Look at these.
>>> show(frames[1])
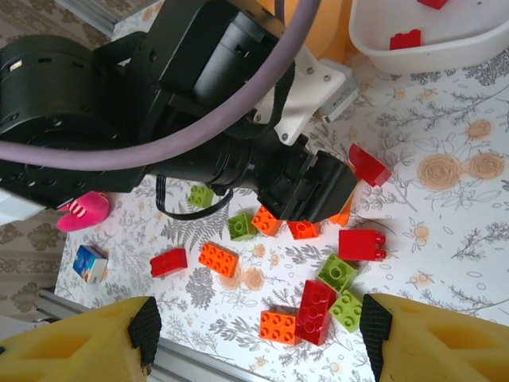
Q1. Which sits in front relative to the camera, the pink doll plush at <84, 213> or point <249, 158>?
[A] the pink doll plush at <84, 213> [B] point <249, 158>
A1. B

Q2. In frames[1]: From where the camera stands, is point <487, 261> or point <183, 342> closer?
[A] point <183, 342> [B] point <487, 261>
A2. B

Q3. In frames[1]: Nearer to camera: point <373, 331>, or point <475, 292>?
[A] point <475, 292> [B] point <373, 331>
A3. B

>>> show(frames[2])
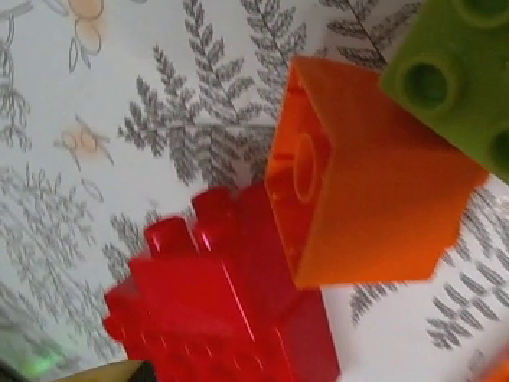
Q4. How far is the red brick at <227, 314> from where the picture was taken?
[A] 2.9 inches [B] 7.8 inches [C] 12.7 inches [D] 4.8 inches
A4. D

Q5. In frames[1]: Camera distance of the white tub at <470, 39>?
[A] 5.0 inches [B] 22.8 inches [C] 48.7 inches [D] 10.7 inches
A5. D

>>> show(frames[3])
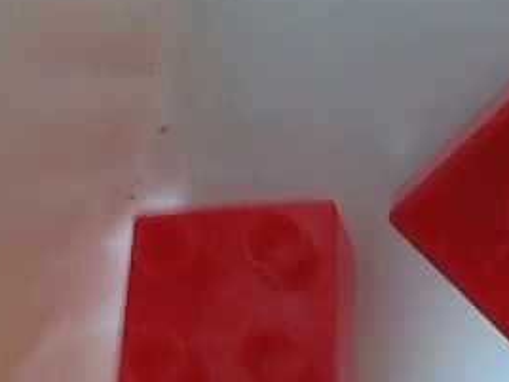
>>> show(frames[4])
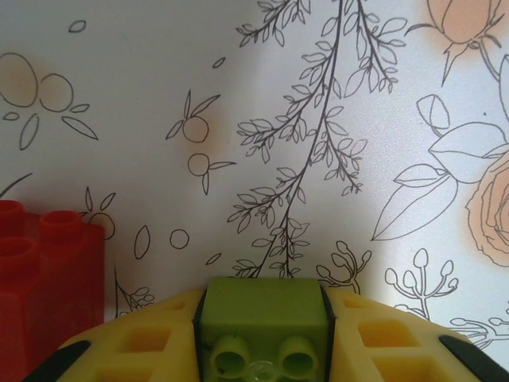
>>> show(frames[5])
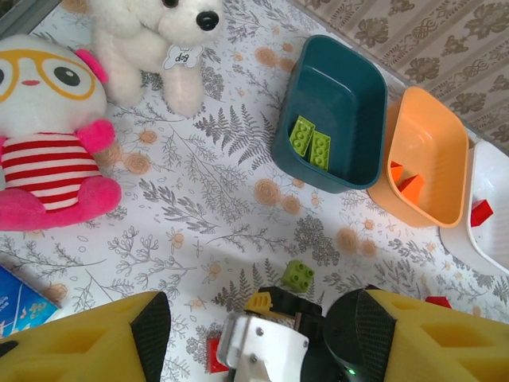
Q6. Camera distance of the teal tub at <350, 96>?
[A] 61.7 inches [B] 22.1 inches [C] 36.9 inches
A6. B

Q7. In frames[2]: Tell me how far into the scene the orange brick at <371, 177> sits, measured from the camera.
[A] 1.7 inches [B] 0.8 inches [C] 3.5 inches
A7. C

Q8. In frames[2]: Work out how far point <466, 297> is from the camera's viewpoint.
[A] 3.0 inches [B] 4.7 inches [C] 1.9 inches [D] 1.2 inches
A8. B

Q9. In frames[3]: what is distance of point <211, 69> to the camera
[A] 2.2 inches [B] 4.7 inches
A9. B

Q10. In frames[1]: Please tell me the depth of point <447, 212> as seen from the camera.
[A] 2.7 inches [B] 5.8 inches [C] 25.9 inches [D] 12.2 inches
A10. D

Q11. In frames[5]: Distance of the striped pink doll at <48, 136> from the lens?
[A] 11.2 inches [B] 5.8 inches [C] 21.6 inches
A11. A

